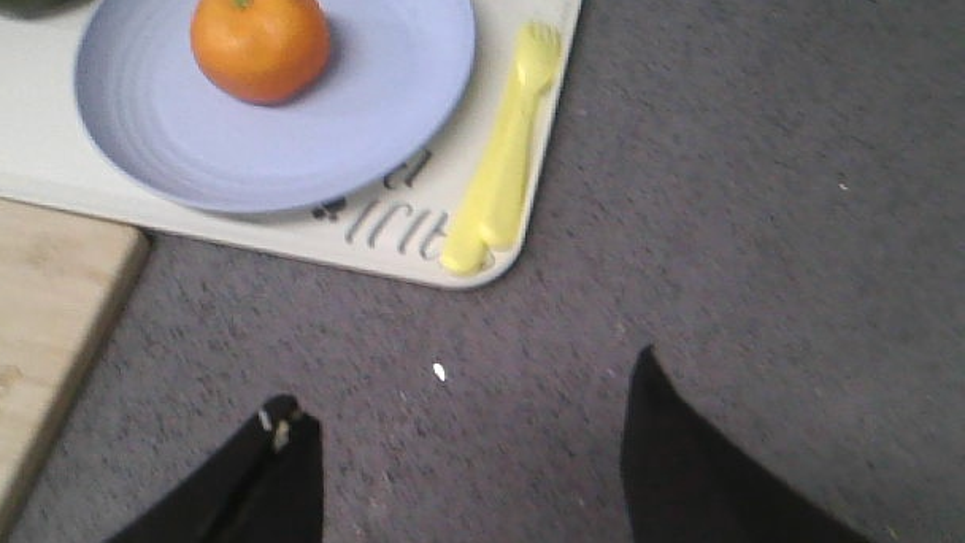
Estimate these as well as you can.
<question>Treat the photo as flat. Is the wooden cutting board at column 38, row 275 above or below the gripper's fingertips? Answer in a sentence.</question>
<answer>In the photo, the wooden cutting board at column 38, row 275 is above the gripper's fingertips.</answer>
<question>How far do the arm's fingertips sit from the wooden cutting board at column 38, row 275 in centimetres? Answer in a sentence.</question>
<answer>Measured from the fingertips, the wooden cutting board is 35.4 cm away.</answer>
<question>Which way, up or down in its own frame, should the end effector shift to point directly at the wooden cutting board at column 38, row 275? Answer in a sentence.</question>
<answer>For pointing at the wooden cutting board at column 38, row 275, the required vertical shift in the tool frame is down.</answer>
